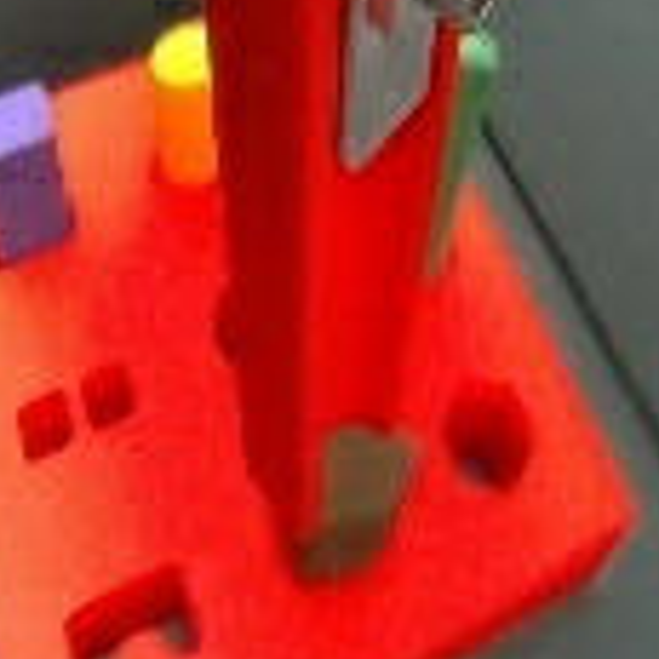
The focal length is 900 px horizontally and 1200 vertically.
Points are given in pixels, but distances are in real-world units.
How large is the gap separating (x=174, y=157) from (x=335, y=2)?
0.252 m

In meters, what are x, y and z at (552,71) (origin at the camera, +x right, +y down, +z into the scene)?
(0.111, -0.097, 0.445)

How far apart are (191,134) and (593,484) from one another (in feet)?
0.610

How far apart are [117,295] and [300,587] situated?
0.114 m

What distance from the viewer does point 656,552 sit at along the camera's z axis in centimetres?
39.3

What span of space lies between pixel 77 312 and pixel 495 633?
0.188 metres

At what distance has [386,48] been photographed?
0.459 feet

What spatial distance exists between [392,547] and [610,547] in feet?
0.297

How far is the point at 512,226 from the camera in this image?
450 mm

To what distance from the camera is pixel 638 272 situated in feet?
1.365

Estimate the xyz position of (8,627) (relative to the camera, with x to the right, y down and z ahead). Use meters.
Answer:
(-0.110, 0.076, 0.305)

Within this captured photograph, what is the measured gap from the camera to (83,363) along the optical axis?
1.129 ft

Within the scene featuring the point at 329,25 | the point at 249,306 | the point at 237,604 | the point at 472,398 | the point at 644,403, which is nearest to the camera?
the point at 329,25

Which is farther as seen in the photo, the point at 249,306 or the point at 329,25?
the point at 249,306

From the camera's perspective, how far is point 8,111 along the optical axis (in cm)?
32.4

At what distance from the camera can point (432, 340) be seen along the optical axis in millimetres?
363

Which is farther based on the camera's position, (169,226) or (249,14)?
(169,226)

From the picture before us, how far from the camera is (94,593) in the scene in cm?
31.2

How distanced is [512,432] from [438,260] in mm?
59

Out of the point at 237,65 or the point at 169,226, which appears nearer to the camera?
the point at 237,65

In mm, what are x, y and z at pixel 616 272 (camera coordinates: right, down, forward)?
(133, -21, 423)

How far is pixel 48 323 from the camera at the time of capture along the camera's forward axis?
0.349 m

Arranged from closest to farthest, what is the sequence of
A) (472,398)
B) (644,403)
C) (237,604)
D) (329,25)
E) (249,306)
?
(329,25), (249,306), (237,604), (472,398), (644,403)
